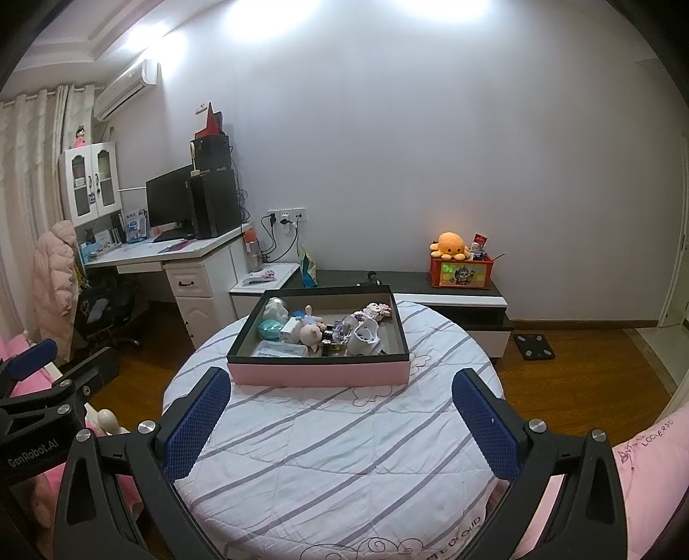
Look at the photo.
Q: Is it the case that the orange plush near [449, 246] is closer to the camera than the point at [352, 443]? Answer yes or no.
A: No.
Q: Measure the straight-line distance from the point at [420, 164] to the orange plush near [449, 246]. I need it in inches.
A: Roughly 18.7 in in a straight line.
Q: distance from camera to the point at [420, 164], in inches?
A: It's about 49.8 in away.
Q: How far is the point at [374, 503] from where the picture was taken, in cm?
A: About 21.9 cm from the camera.
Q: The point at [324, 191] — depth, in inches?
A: It's 56.5 in away.
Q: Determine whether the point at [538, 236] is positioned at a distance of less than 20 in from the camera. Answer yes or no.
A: No.
